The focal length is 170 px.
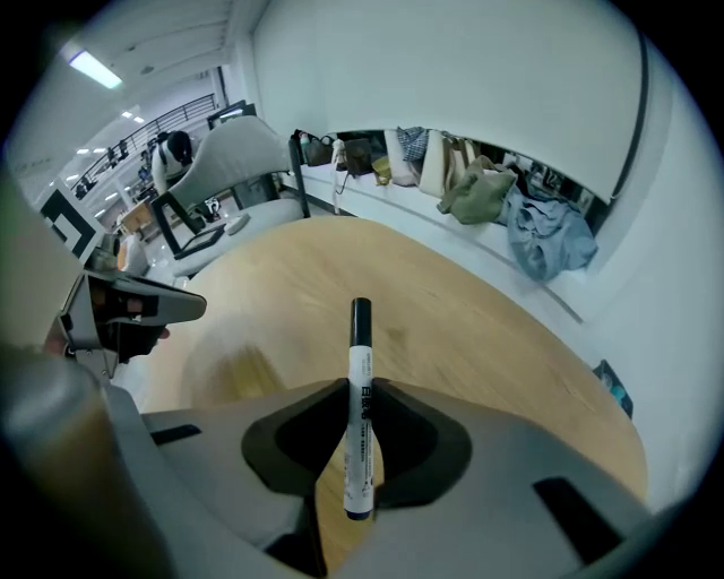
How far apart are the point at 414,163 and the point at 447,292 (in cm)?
66.6

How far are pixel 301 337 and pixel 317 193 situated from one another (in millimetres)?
1541

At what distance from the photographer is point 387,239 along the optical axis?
0.988 ft

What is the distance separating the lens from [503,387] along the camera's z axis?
132 mm

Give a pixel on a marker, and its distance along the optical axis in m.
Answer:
[358, 396], 0.101 m

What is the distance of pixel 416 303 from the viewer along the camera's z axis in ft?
0.683

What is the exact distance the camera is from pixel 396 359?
16.6cm

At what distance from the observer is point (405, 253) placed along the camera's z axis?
10.69 inches

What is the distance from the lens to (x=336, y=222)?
0.355 metres

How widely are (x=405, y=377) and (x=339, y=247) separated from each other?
23.1 centimetres

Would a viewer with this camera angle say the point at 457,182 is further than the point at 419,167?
No

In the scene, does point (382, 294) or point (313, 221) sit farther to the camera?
point (313, 221)

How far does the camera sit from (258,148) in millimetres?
479

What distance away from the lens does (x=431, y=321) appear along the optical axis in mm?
190

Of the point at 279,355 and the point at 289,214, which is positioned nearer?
the point at 279,355

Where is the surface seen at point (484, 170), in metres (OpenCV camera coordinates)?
(0.398, -0.407, 0.424)

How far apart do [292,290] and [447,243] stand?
0.679 m

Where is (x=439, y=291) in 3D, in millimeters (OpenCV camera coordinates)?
(100, -2, 218)
